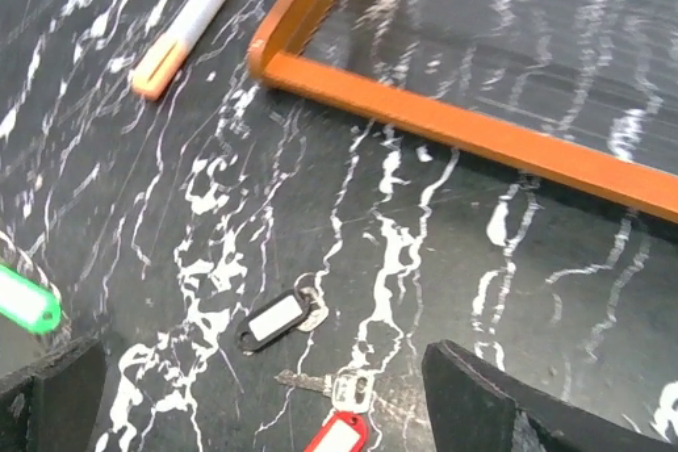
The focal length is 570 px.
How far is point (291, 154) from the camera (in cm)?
37.0
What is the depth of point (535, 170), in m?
0.31
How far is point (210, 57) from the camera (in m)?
0.42
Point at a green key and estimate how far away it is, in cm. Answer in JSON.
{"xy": [25, 301], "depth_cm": 30.5}
